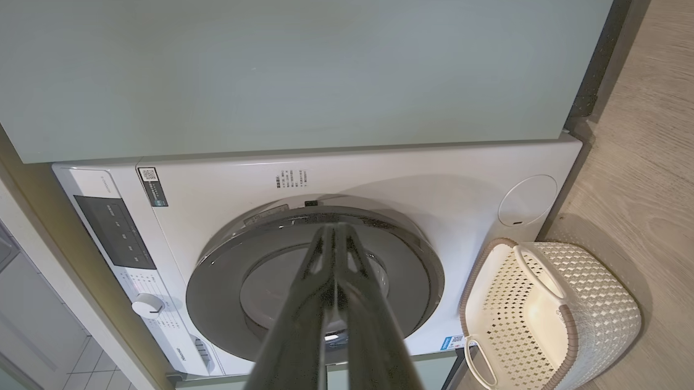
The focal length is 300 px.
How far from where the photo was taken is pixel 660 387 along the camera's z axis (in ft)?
1.343

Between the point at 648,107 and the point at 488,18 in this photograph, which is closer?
the point at 488,18

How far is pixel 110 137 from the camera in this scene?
376 millimetres

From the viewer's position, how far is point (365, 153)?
44.5 centimetres

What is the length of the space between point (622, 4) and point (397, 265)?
50.7 cm

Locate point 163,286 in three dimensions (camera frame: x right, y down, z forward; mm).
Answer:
(-335, 166, 537)

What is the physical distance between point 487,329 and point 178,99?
731 mm

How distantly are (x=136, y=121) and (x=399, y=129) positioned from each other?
1.134 feet

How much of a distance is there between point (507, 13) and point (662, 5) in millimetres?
234

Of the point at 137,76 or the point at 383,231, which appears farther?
the point at 383,231

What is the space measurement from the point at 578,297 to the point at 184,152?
578mm

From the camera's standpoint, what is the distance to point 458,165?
18.95 inches

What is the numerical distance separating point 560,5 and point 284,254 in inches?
20.77

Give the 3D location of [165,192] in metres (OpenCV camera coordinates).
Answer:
(-0.265, -0.003, 0.431)

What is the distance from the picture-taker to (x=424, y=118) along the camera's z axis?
1.407 feet

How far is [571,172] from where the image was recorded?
1.803 ft

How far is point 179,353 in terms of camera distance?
664 mm

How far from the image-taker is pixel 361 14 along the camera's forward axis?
1.141ft

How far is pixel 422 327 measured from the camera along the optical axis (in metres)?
0.730

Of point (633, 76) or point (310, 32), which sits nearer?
point (310, 32)

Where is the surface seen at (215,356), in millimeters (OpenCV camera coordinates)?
(-302, 374, 681)
